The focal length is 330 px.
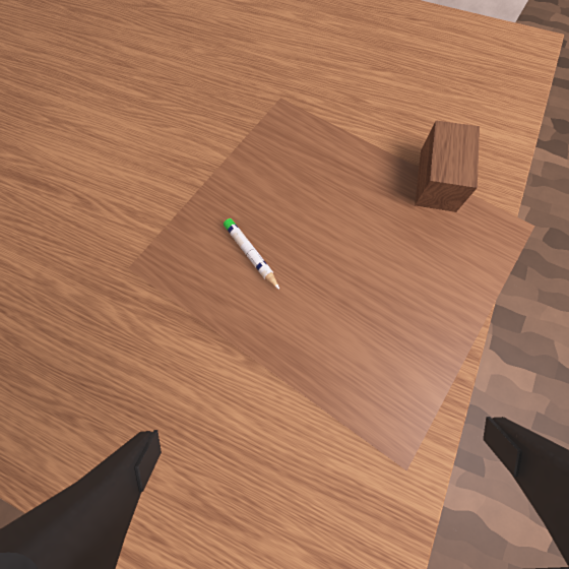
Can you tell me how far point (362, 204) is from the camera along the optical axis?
1.359 feet

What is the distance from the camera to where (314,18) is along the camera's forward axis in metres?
0.532

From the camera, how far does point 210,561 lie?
0.992ft

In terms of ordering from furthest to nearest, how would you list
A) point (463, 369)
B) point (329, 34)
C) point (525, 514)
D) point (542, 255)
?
point (542, 255)
point (525, 514)
point (329, 34)
point (463, 369)

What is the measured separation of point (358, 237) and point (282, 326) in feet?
0.467

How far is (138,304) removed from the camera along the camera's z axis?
386mm

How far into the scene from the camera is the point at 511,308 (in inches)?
39.78

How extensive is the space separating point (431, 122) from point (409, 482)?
0.445m

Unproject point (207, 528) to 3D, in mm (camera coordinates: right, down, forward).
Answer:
(-72, 231, 311)

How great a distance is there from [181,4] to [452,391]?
2.334 feet

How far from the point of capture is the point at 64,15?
557 mm

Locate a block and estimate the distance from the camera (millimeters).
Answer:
[448,166], 369 millimeters

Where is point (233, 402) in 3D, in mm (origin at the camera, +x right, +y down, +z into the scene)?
(-54, 124, 346)

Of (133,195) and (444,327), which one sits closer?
(444,327)

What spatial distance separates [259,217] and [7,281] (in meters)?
0.316

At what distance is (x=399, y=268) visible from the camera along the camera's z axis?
1.263 ft

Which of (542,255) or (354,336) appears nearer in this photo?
(354,336)

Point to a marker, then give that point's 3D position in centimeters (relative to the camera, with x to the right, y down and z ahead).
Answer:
(250, 251), at (-4.0, -3.9, 38.5)

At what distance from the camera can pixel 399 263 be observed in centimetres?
38.7
